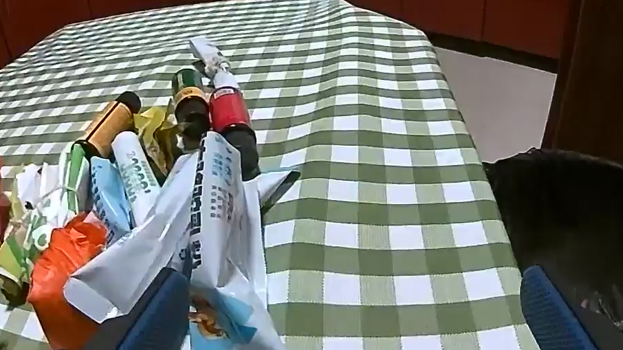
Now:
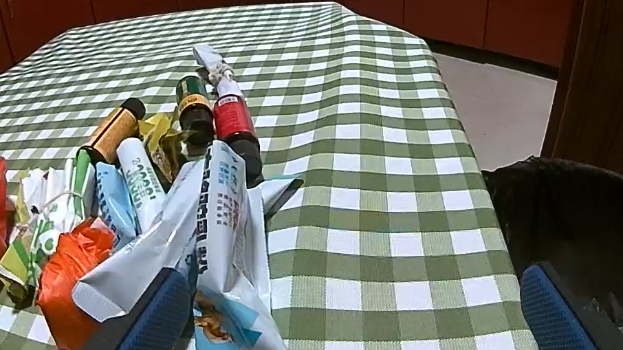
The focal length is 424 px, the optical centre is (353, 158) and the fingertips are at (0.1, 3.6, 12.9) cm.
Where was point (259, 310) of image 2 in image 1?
[255, 305]
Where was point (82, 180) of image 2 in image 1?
[76, 175]
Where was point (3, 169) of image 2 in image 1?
out of view
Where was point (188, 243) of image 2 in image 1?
[181, 237]
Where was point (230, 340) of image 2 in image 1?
[225, 336]
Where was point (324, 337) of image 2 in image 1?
[321, 333]
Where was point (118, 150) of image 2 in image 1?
[113, 144]
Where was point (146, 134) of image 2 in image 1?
[141, 127]
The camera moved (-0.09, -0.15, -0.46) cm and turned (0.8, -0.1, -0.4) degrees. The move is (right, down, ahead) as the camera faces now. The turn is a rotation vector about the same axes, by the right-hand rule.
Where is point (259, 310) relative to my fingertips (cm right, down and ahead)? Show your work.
Match in image 1: (255, 305)
Lens distortion: small
Without the rotation = (255, 305) rotated by (-0.8, 0.1, 0.4) degrees = (254, 311)
Parallax in x = 254 - 259 = -5 px, too small to triangulate
Depth by eye ≈ 13.7 cm
Right of the camera ≈ -3.2 cm
Down from the camera ≈ 5.2 cm
Offset = (right, down, depth) - fingertips = (-3.2, 5.2, 13.7) - (0.1, 3.6, 12.9) = (-3.3, 1.6, 0.8) cm
If I closed now, would that point be between the fingertips? maybe
